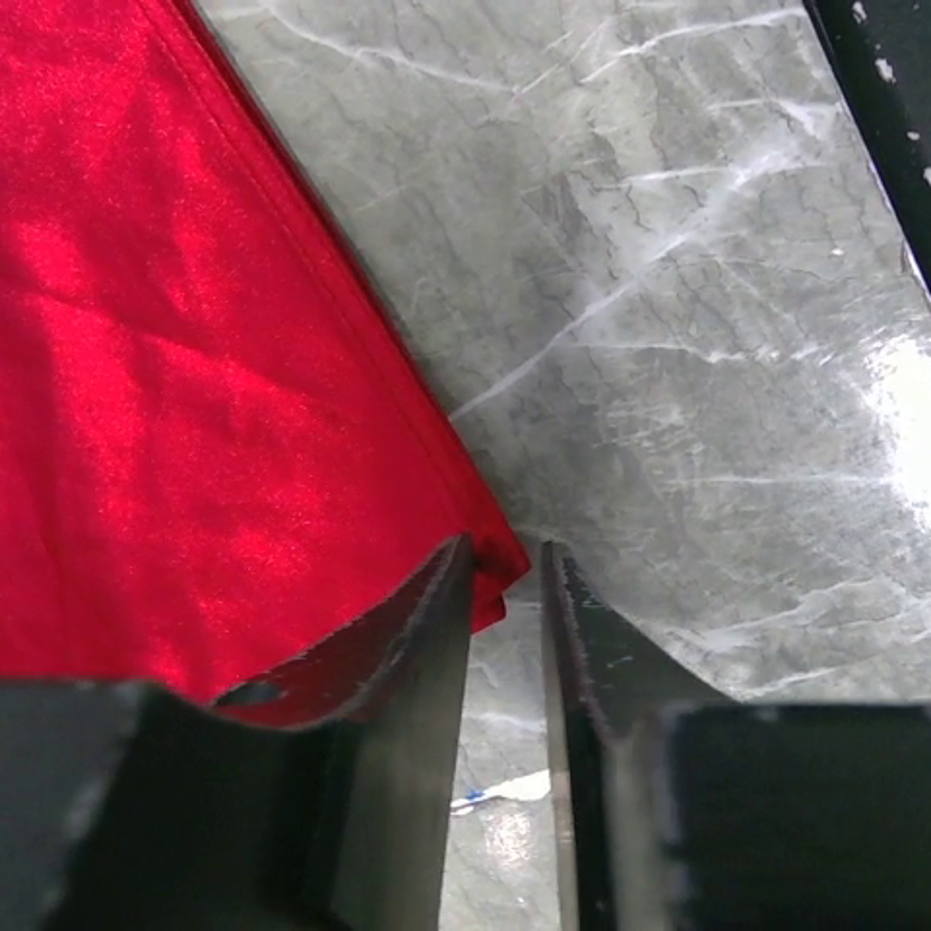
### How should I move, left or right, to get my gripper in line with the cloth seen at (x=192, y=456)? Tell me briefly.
Left.

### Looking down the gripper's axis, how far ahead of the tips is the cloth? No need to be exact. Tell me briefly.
30 mm or so.

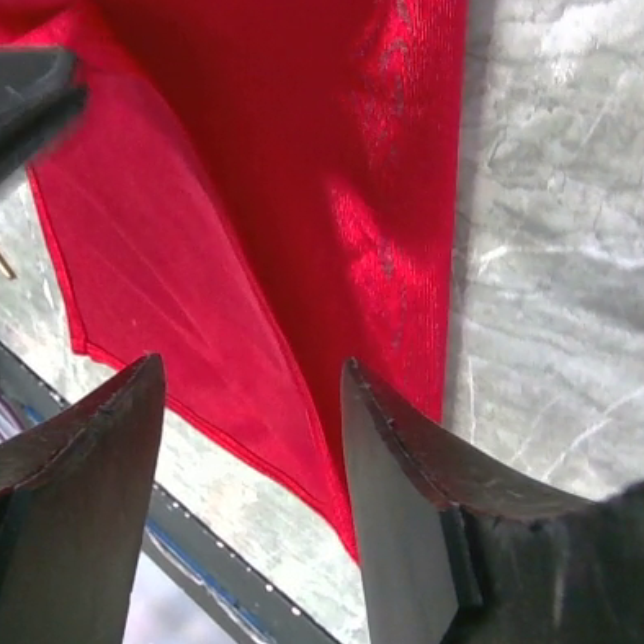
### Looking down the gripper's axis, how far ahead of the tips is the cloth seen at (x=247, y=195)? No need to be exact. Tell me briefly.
82 mm or so.

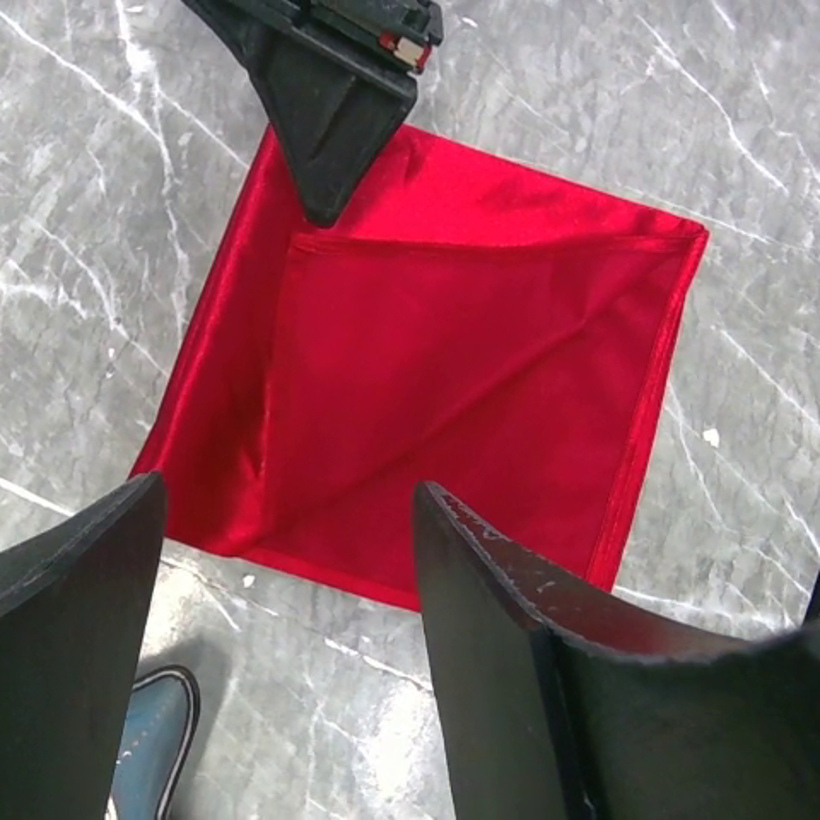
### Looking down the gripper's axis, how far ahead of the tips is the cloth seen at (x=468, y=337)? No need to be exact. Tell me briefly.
166 mm or so.

